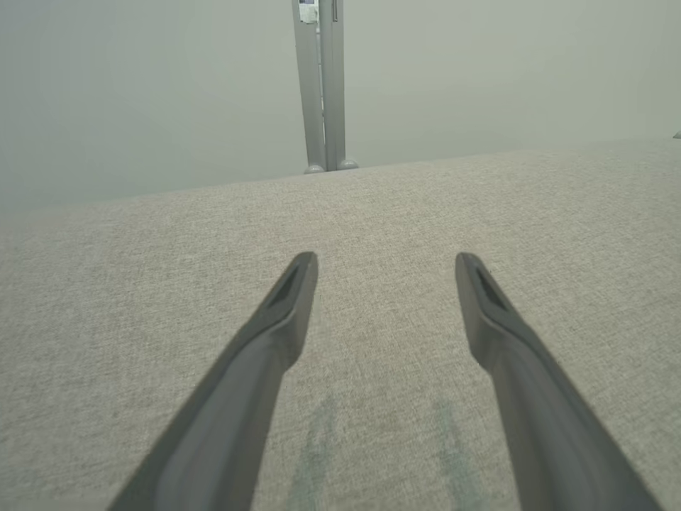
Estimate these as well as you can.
- How far does the spot at pixel [211, 491] lie from the point of view of this shot?
(A) 11 centimetres (B) 6 centimetres
- (B)
- Tell me the depth offset from the spot at pixel [28, 42] to the spot at pixel [158, 150].
(A) 26 centimetres (B) 12 centimetres
- (B)
- I want to know how far the spot at pixel [352, 25] is from the camera.
(A) 492 centimetres (B) 52 centimetres (C) 110 centimetres (D) 233 centimetres
- (B)
- How far away does the spot at pixel [391, 305] sit from the point where this was shot?
(A) 38 centimetres (B) 9 centimetres (C) 77 centimetres (D) 19 centimetres
- (D)
- Has the spot at pixel [311, 53] got more than 30 centimetres of space between it and the camera?
(A) Yes (B) No
- (A)
- The spot at pixel [490, 312] — depth?
(A) 3 centimetres (B) 2 centimetres (C) 8 centimetres (D) 5 centimetres
- (C)
